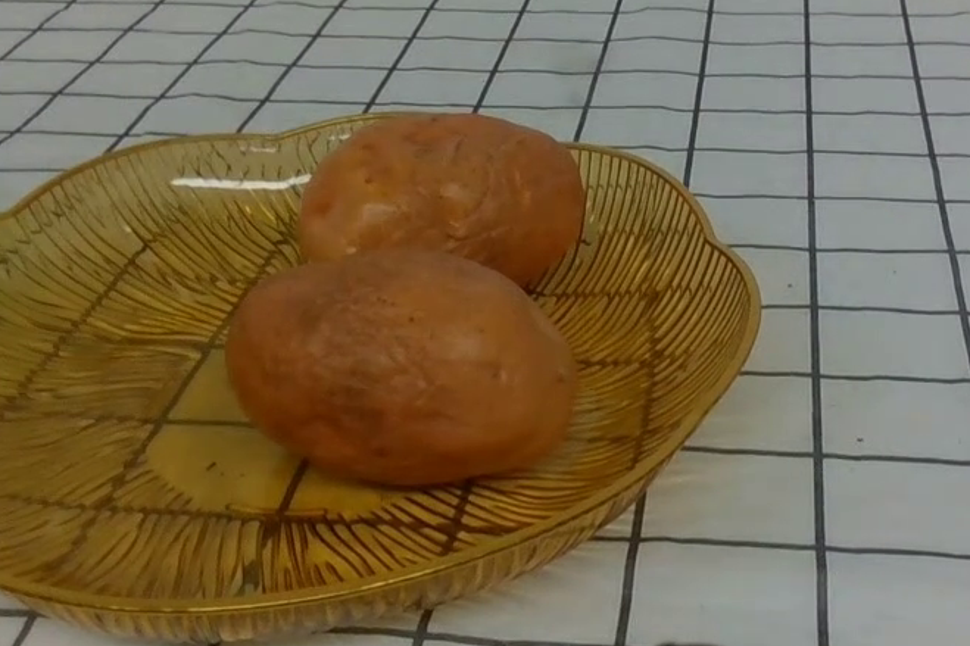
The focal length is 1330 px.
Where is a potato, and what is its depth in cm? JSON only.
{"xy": [398, 359], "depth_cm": 32.6}
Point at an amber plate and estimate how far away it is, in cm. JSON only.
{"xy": [44, 448], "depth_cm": 37.8}
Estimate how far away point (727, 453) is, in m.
0.376
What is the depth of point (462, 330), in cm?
33.0
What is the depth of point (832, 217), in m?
0.494
